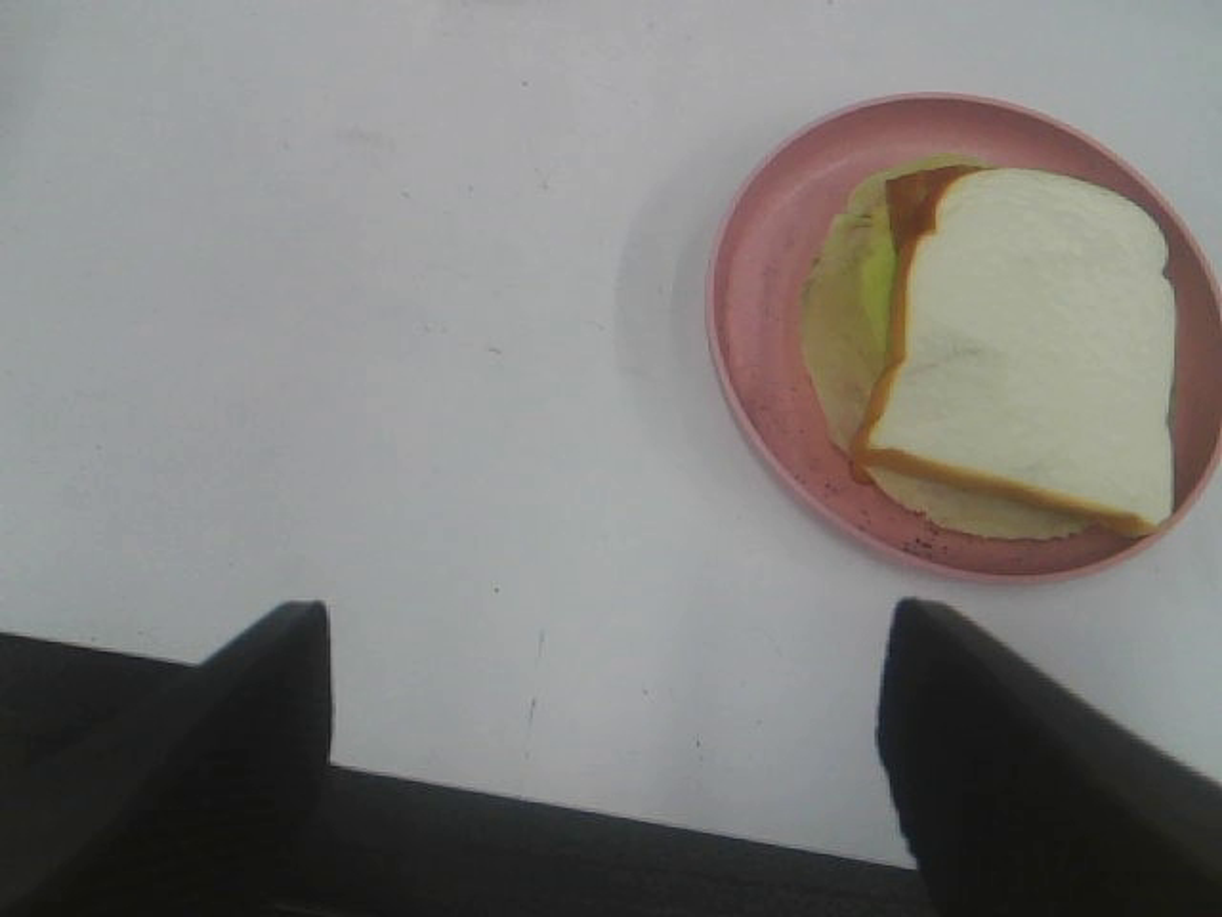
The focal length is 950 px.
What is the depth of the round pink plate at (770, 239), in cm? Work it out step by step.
Actual size: about 20.1 cm
Opposite edges: (964, 96), (964, 575)
Apparent size = 575 - 96 = 479 px
Depth = focal length * actual size / apparent size = 950 * 20.1 / 479 = 39.9 cm
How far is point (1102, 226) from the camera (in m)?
0.368
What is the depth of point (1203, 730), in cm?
36.5
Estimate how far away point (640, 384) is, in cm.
39.1
